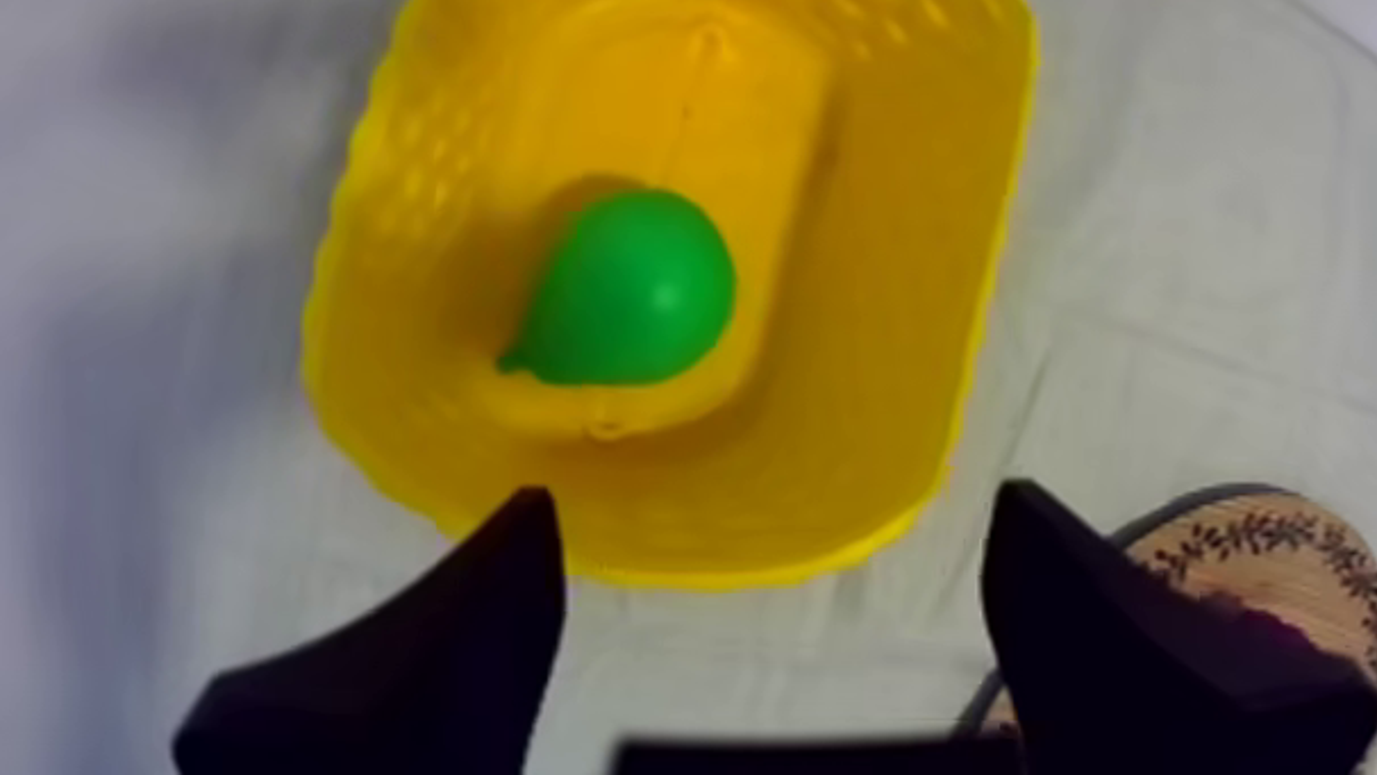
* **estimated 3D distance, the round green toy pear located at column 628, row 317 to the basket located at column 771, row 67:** 12 cm
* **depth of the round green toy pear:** 31 cm
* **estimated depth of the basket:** 35 cm
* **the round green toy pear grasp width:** 7 cm
